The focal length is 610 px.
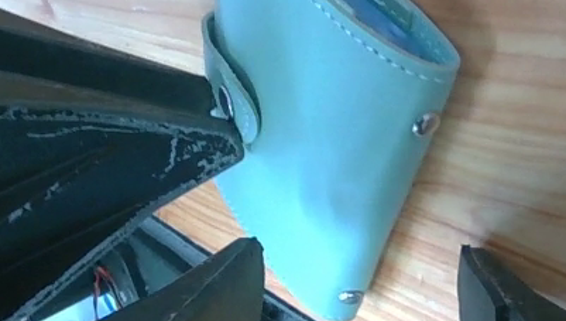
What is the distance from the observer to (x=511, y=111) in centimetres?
11.8

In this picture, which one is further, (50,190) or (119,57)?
(119,57)

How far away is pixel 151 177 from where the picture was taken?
0.549ft

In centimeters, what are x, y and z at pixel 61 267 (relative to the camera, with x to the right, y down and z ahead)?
(-5.5, 2.7, 16.2)

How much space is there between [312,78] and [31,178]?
70mm

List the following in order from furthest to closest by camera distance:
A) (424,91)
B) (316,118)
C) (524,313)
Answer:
(316,118)
(424,91)
(524,313)

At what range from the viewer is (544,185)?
118 mm

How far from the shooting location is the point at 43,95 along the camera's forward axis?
0.144m

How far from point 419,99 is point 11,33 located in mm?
103

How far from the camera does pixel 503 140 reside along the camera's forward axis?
12.3cm

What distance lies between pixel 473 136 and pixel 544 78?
0.95 inches

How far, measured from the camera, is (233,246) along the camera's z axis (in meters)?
0.139

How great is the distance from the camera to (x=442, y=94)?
122 millimetres

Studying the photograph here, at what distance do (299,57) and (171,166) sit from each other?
4.9 cm

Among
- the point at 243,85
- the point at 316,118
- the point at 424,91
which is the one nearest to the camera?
the point at 424,91

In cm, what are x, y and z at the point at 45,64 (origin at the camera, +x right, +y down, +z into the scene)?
(-5.9, -2.4, 16.7)

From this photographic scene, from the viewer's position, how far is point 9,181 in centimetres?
15.0

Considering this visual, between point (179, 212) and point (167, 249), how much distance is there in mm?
73

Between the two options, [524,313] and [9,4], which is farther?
[9,4]

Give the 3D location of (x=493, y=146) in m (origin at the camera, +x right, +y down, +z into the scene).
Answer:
(0.045, -0.003, 0.126)

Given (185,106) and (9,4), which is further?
(9,4)

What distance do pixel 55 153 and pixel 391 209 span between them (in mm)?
81

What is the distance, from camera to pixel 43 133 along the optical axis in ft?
0.482
